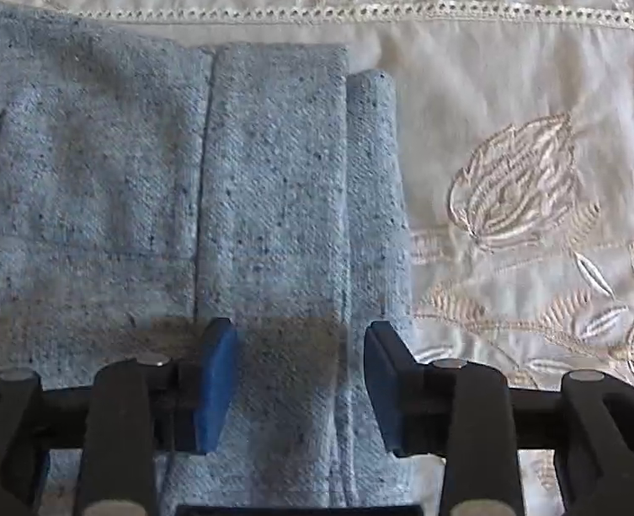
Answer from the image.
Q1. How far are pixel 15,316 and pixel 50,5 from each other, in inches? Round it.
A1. Looks like 6in.

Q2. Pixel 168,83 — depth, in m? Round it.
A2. The depth is 0.17m.

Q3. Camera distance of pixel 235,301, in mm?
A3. Depth: 154mm.

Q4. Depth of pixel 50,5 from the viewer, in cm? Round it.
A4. It's roughly 24cm from the lens.

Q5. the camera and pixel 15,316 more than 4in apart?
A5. Yes.

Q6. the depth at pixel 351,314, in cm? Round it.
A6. The camera is 16cm from pixel 351,314.

